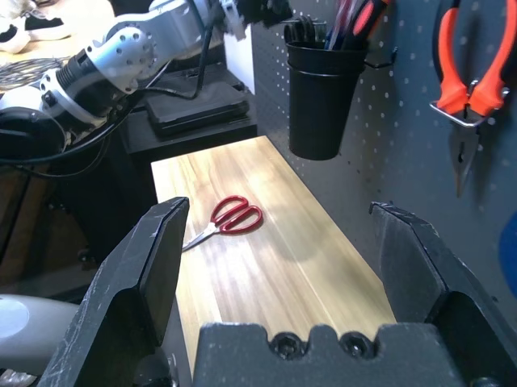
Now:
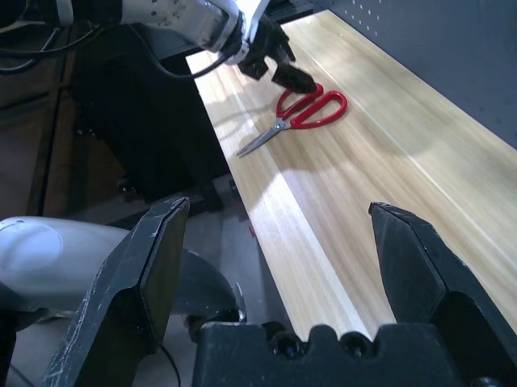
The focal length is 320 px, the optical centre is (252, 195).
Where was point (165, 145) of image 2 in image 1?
[128, 222]
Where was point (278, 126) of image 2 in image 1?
[210, 231]
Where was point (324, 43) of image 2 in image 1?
[257, 164]
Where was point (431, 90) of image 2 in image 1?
[322, 211]
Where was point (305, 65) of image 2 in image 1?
[240, 181]
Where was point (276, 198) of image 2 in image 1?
[199, 288]
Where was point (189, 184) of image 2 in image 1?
hidden
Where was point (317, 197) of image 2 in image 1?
[228, 289]
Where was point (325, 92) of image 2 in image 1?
[249, 205]
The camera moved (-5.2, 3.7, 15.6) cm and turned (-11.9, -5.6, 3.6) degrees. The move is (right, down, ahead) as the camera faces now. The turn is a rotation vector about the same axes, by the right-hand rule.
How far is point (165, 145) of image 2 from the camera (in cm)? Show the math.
Same point in image 1: (128, 222)
Lens distortion: small
Without the rotation = (128, 222) rotated by (11.9, 5.6, -3.6) degrees = (162, 162)
Shift in y = 162 − 145 = 17 px
Pixels from centre = 162 − 195 = -33 px
Depth = (focal length × move down − pixels from centre × move ahead) / shift = (320 × 3.7 − (-33) × 15.6) / 17 = (1184 − (-514.8)) / 17 = 1698.8 / 17 = 99.9 cm
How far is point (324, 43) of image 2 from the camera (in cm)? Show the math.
Same point in image 1: (257, 164)
Lens distortion: small
Without the rotation = (257, 164) rotated by (11.9, 5.6, -3.6) degrees = (285, 93)
Shift in y = 93 − 43 = 50 px
Pixels from centre = 93 − 195 = -102 px
Depth = (focal length × move down − pixels from centre × move ahead) / shift = (320 × 3.7 − (-102) × 15.6) / 50 = (1184 − (-1591.2)) / 50 = 2775.2 / 50 = 55.5 cm
